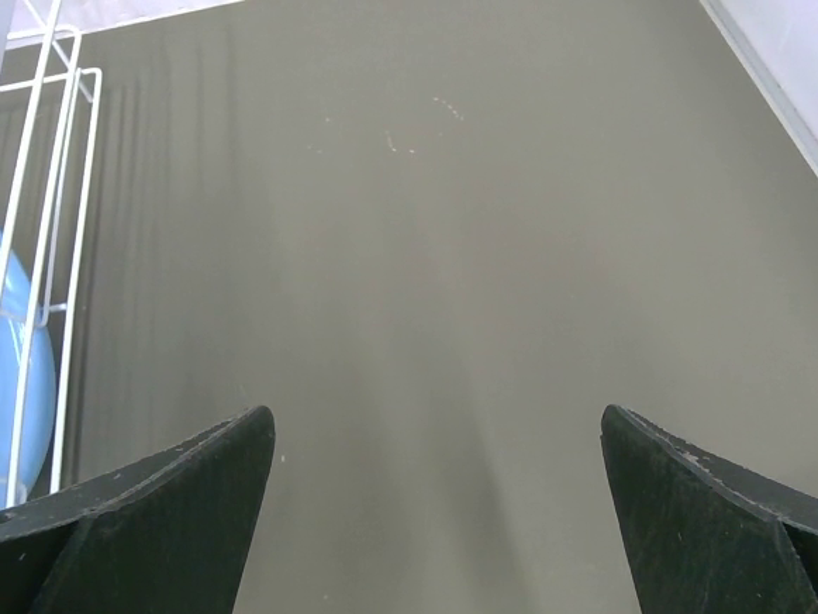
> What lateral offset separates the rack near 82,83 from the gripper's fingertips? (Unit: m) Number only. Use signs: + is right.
-0.267
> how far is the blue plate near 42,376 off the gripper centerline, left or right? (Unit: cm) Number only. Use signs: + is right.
-21.4
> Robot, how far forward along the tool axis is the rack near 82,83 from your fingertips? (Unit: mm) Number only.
326
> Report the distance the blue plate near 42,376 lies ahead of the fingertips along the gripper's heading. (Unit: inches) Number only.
3.7
